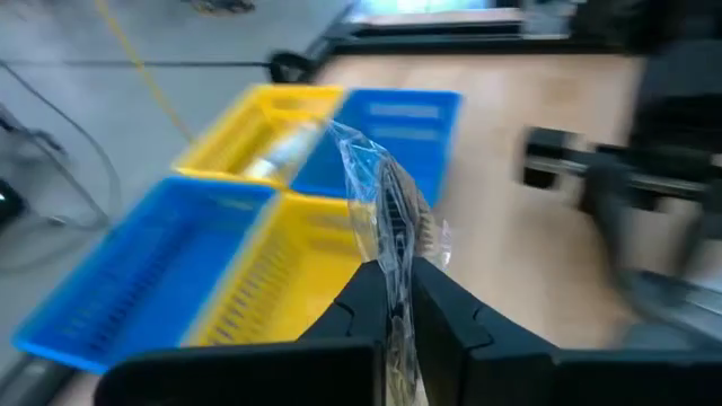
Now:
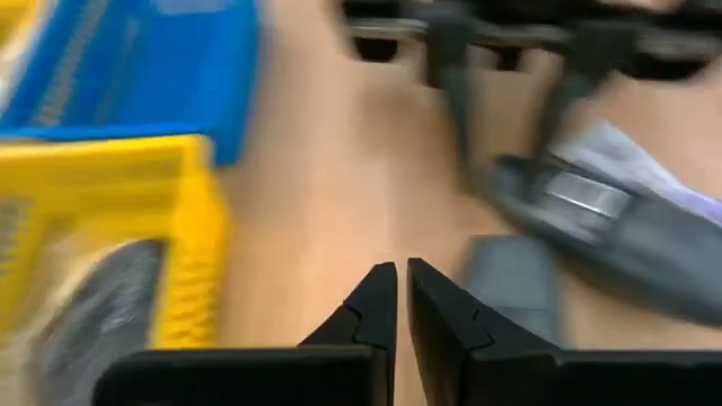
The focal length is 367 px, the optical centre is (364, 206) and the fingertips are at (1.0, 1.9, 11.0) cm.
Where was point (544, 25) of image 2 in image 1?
[686, 181]
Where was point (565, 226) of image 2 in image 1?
[707, 328]
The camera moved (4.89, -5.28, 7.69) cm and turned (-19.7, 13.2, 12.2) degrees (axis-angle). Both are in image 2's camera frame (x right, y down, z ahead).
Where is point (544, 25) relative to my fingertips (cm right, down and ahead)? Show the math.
In image 1: (686, 181)
Lens distortion: small, but there's too little parallax to triangulate reliably
Depth ~ 16.3 cm
Right of the camera ~ 8.1 cm
Down from the camera ~ -8.2 cm
From the fingertips = (right, down, depth) - fingertips = (8.1, -8.2, 16.3) - (1.0, 1.9, 11.0) = (7.1, -10.1, 5.3) cm
Would the fingertips close on that exact spot? no
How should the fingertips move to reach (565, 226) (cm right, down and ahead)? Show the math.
In image 1: (707, 328)
Lens distortion: small
Without the rotation = (707, 328) rotated by (19.7, -13.2, -12.2) degrees = (573, 136)
Disparity in y = 136 - 226 = -90 px
Pixels from centre = 136 - 206 = -70 px
Depth = (focal length * move down - pixels from centre * move ahead) / disparity = (367 * (-5.28) - (-70) * 7.69) / (-90) = (-1937.76 - (-538.3)) / (-90) = -1399.46 / (-90) = 15.5 cm
Right of the camera ~ 8.6 cm
Down from the camera ~ 0.8 cm
From the fingertips = (right, down, depth) - fingertips = (8.6, 0.8, 15.5) - (1.0, 1.9, 11.0) = (7.6, -1.1, 4.5) cm
Would the fingertips close on that exact spot? no
